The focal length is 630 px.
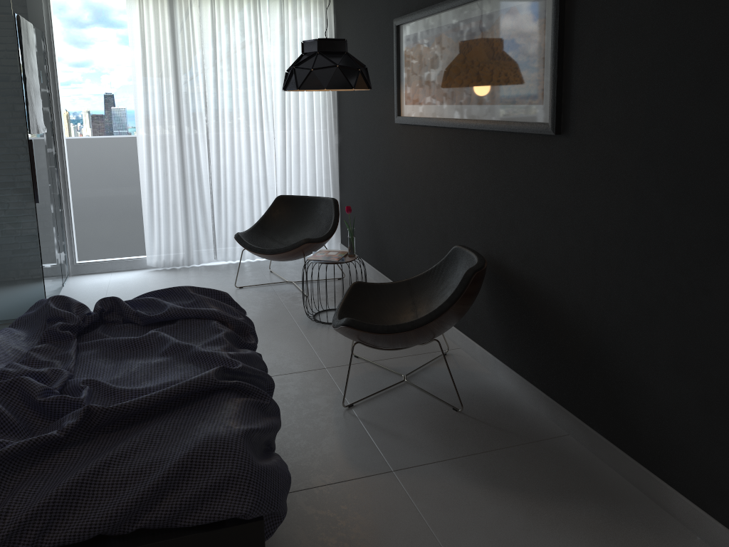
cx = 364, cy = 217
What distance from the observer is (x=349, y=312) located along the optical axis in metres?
3.46

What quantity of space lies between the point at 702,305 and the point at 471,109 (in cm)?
175

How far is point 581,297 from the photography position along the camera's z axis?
2694mm

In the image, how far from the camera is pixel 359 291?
3.62 m

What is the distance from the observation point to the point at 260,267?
19.1 feet

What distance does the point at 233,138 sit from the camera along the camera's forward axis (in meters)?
5.77

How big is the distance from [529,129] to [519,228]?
508 millimetres

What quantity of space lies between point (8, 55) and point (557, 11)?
351 centimetres

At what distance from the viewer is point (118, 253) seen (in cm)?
578

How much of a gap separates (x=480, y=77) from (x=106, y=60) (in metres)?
3.62

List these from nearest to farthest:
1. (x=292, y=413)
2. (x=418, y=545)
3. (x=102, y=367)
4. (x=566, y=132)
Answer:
(x=418, y=545) → (x=102, y=367) → (x=566, y=132) → (x=292, y=413)

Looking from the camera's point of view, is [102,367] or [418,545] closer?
[418,545]

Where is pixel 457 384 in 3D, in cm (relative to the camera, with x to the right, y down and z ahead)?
(49, 89, 335)

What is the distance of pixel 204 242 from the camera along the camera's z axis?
587 centimetres

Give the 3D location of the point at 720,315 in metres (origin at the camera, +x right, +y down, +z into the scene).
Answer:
(1.15, 0.32, 2.03)

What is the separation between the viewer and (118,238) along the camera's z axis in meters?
5.76

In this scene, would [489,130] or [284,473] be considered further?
[489,130]

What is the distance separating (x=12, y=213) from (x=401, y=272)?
276 cm

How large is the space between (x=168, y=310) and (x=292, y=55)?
3.72 meters

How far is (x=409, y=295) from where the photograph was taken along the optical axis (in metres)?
3.62

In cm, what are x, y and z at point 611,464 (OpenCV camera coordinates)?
(101, 101, 257)

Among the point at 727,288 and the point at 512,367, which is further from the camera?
the point at 512,367

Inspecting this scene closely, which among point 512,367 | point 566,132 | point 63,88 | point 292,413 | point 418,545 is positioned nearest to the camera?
point 418,545
